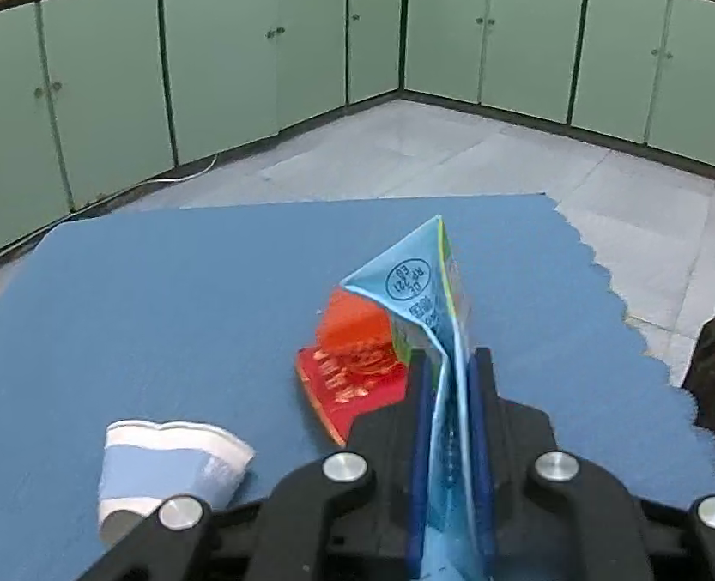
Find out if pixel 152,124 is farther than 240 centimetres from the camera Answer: no
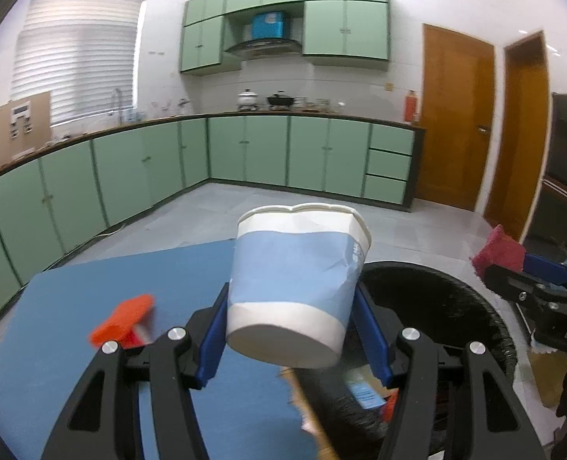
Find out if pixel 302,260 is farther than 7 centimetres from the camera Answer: yes
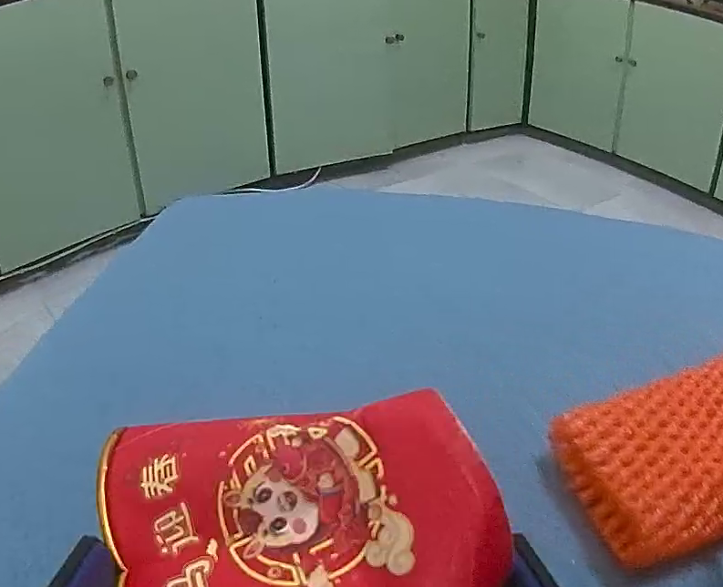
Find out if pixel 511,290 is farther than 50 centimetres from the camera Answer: no
